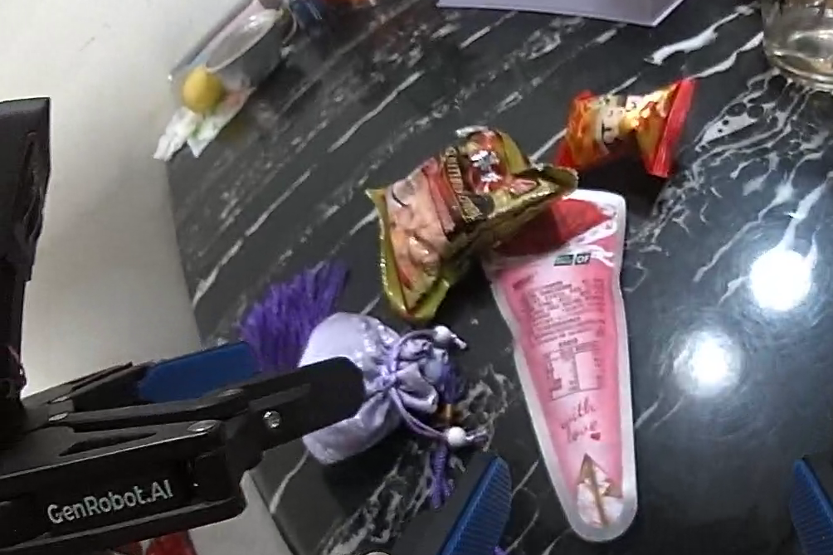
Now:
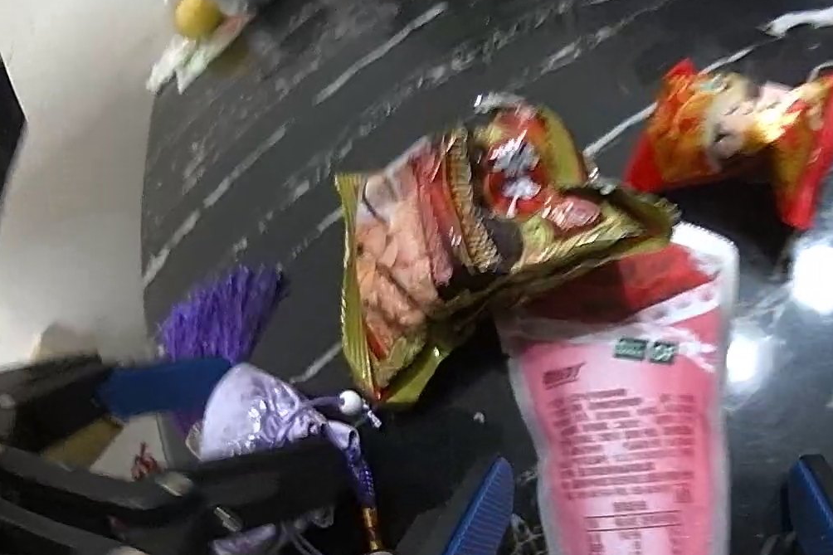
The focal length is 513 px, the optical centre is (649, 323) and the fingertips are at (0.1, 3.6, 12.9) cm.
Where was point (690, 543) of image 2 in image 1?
[606, 359]
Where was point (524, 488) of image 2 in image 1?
[506, 356]
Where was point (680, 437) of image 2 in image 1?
[595, 301]
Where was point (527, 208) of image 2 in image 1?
[495, 187]
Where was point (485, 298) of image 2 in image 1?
[474, 239]
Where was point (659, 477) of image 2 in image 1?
[584, 323]
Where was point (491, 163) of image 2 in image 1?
[472, 163]
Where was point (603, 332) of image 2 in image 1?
[547, 255]
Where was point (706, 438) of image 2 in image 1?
[611, 301]
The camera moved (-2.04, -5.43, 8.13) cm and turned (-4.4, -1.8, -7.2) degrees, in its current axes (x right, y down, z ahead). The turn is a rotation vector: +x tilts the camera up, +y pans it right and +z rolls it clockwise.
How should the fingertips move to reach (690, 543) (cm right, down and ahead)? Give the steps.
In image 1: (606, 359)
Lens distortion: small
Without the rotation = (606, 359) rotated by (4.4, 1.8, 7.2) degrees = (621, 315)
Shift in y = 315 - 543 = -228 px
Pixels from centre = 315 - 323 = -8 px
Depth = (focal length × move down - pixels from centre × move ahead) / shift = (513 × (-5.43) - (-8) × 8.13) / (-228) = (-2785.59 - (-65.04)) / (-228) = -2720.55 / (-228) = 11.9 cm
Right of the camera ≈ 1.0 cm
Down from the camera ≈ 5.5 cm
From the fingertips = (right, down, depth) - fingertips = (1.0, 5.5, 11.9) - (0.1, 3.6, 12.9) = (0.9, 1.9, -1.0) cm
Between the fingers? maybe
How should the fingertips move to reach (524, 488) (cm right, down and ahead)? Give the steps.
In image 1: (506, 356)
Lens distortion: small
Without the rotation = (506, 356) rotated by (4.4, 1.8, 7.2) degrees = (523, 300)
Shift in y = 300 - 488 = -188 px
Pixels from centre = 300 - 323 = -23 px
Depth = (focal length × move down - pixels from centre × move ahead) / shift = (513 × (-5.43) - (-23) × 8.13) / (-188) = (-2785.59 - (-186.99)) / (-188) = -2598.6 / (-188) = 13.8 cm
Right of the camera ≈ -3.6 cm
Down from the camera ≈ 4.7 cm
From the fingertips = (right, down, depth) - fingertips = (-3.6, 4.7, 13.8) - (0.1, 3.6, 12.9) = (-3.7, 1.1, 0.9) cm
Between the fingers? maybe
